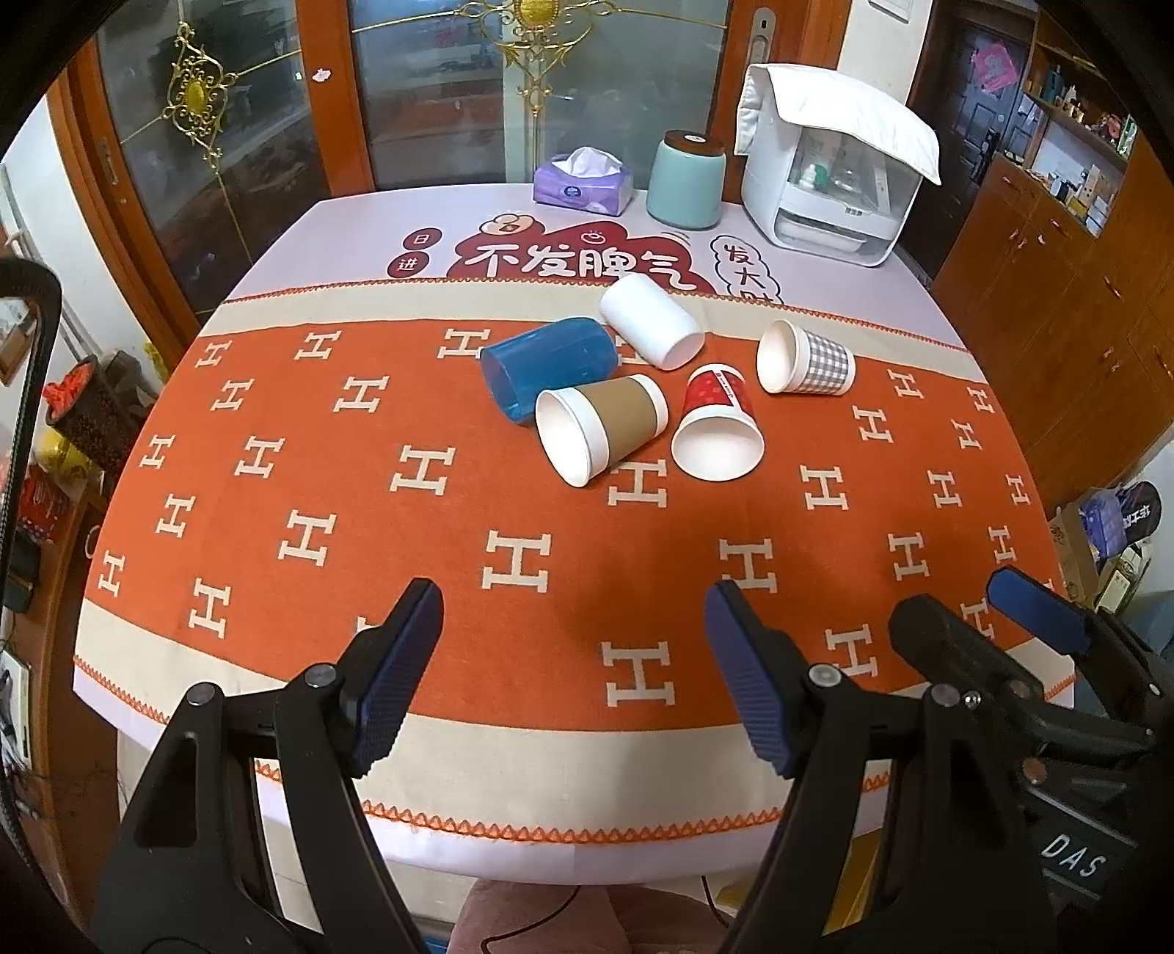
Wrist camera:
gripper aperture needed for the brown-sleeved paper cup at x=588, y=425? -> To grasp the brown-sleeved paper cup at x=588, y=425, the gripper must open about 6.2 centimeters.
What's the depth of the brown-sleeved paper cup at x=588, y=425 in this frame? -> The brown-sleeved paper cup at x=588, y=425 is at a depth of 31.2 centimeters.
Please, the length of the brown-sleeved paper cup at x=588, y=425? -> The object referred to as the brown-sleeved paper cup at x=588, y=425 is roughly 10.2 centimeters long.
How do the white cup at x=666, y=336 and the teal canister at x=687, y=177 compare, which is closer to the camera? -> Of the white cup at x=666, y=336 and the teal canister at x=687, y=177, the shallower in depth is the white cup.
